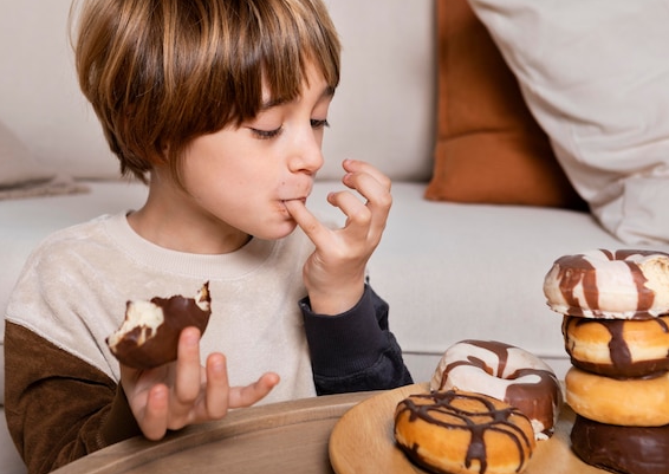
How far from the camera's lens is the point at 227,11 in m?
0.94

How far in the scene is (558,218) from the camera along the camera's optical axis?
1.65m

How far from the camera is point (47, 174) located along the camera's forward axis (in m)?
1.79

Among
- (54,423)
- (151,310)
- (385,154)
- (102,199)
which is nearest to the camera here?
(151,310)

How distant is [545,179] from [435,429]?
1.25 metres

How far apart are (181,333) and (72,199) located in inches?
47.4

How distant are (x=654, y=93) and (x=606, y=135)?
0.11 meters

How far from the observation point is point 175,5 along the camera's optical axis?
0.95 meters

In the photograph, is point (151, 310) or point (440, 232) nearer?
point (151, 310)

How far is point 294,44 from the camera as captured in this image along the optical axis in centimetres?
94

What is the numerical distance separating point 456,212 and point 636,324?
1049mm

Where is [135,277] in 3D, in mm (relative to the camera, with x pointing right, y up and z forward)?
(-250, -50, 1071)

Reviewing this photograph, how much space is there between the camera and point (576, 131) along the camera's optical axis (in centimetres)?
161

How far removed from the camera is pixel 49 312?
101 cm

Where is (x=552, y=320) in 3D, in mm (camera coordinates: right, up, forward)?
(341, -131, 1342)

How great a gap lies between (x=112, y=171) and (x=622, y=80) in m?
1.13

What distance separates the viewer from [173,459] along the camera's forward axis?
671 mm

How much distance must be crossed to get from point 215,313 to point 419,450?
54 cm

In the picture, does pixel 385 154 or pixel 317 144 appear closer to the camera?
pixel 317 144

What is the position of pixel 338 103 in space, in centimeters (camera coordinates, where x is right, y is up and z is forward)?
(1, 31, 199)

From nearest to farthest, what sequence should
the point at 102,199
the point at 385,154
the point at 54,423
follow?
1. the point at 54,423
2. the point at 102,199
3. the point at 385,154

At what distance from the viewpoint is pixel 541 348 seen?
134 cm

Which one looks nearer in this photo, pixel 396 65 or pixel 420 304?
pixel 420 304
